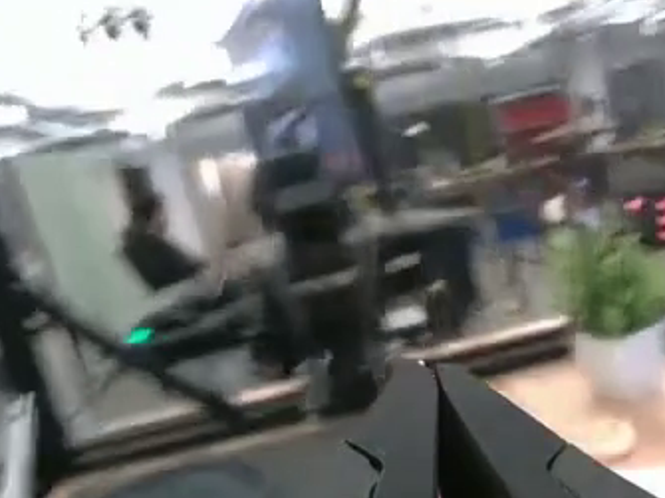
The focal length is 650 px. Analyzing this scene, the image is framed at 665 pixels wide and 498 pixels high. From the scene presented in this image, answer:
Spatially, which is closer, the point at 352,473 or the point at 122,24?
the point at 352,473

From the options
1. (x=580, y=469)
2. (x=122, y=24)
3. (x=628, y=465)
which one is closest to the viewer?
(x=580, y=469)

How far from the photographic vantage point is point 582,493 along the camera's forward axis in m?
0.062

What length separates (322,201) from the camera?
57.0 centimetres

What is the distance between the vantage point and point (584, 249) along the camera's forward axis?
60.7cm

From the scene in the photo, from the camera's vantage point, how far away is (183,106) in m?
3.494

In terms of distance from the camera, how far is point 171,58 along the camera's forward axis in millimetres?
3437

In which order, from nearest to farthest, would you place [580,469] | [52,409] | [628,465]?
[580,469] → [628,465] → [52,409]

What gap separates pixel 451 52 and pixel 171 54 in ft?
4.769

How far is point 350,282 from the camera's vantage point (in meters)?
0.571

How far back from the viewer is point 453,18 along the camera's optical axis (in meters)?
3.433

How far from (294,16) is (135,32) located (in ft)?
2.826

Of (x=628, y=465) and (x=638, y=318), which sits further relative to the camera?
(x=638, y=318)

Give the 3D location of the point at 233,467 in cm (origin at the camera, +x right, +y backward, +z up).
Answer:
(-9.3, -61.3, -20.7)

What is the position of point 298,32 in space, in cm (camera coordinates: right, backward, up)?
(-15.4, -316.5, 102.8)

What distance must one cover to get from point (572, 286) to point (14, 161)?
11.656ft

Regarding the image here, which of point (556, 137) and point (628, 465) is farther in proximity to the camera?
point (556, 137)

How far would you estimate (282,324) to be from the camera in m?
0.566

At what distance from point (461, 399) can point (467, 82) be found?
3.574 m

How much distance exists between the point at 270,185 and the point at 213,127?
117.70 inches

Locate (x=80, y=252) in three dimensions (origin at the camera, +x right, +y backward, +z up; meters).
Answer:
(-1.355, -3.602, -0.026)

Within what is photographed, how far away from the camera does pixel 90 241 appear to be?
359.7 cm

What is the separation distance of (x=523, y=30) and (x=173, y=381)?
3169 mm
